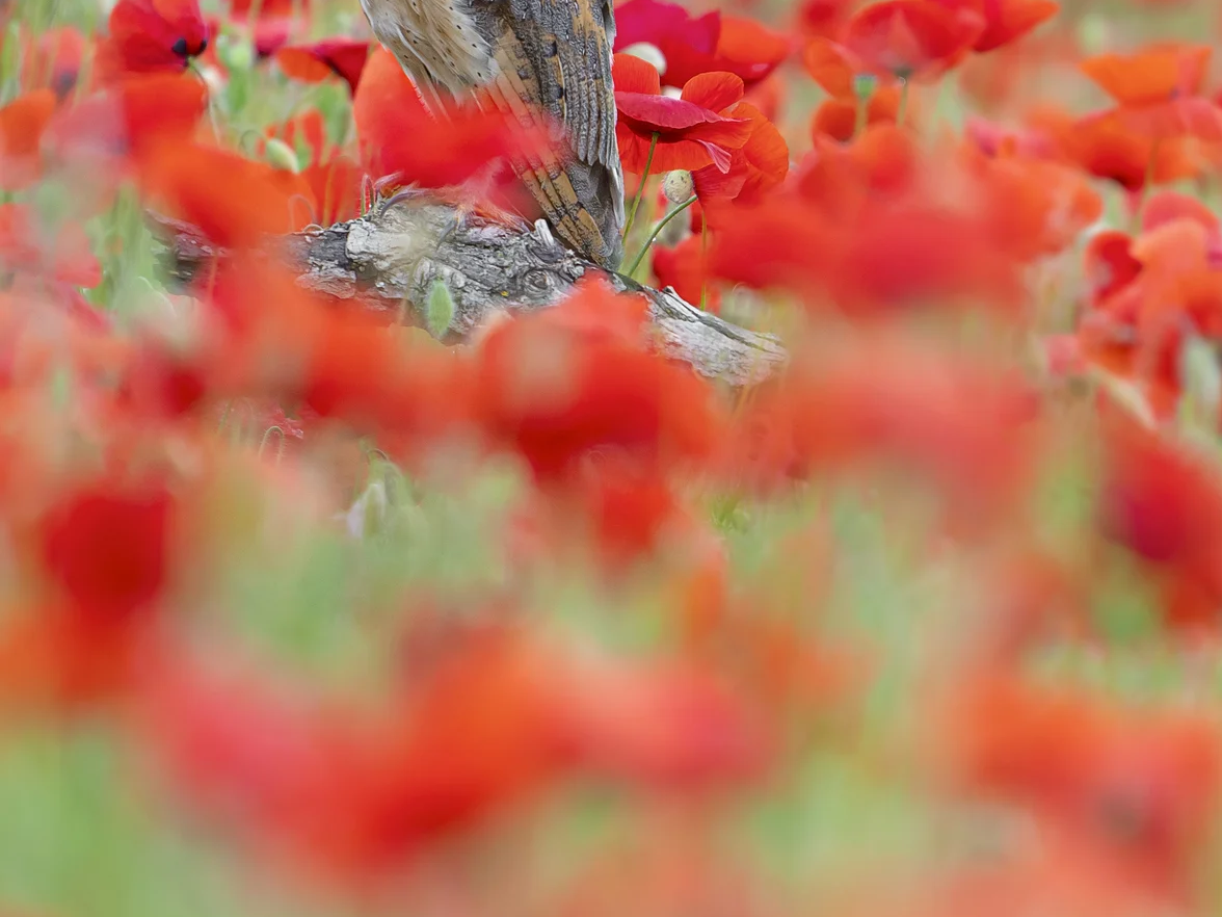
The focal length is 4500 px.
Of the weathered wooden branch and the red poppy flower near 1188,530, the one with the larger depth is the weathered wooden branch.
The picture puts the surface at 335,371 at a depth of 1.6 m.
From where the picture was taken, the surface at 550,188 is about 2.3 m away.
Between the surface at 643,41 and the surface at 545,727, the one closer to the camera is the surface at 545,727.
